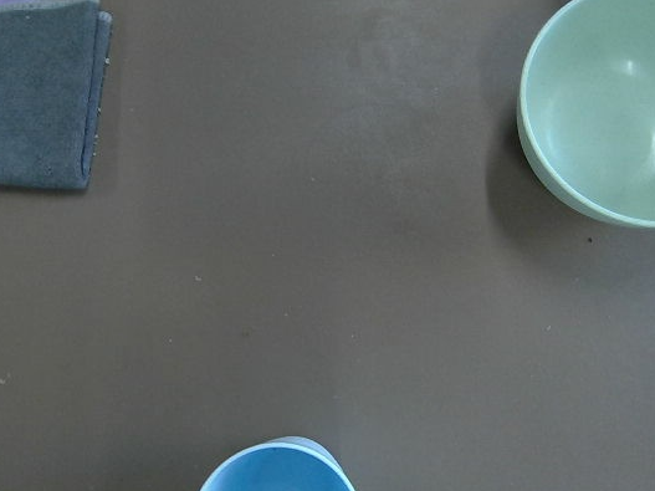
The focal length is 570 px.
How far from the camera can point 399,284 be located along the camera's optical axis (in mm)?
342

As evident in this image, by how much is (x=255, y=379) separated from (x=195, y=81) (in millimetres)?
190

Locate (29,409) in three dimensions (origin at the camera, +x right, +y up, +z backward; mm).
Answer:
(-175, -97, -335)

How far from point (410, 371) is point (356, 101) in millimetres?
169

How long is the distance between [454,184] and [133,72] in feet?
0.71

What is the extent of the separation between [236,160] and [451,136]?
13.4 cm

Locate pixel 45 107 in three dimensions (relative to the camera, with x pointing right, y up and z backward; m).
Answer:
(-0.174, 0.085, -0.355)

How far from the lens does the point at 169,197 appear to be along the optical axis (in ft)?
1.16

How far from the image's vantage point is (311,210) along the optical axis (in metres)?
0.35

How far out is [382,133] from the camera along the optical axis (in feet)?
1.17

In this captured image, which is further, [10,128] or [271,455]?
[10,128]

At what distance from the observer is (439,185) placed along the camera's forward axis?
35.1cm

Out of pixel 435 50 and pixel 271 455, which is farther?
pixel 435 50

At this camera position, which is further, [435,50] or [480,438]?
[435,50]

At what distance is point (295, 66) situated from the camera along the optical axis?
0.37 m

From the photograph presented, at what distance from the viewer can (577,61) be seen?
0.34 meters

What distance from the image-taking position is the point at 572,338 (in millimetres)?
334

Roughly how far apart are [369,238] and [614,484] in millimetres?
195

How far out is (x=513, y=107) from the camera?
0.36 m

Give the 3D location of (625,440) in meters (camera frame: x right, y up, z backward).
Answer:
(0.168, -0.110, -0.324)

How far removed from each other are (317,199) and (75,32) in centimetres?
18.5
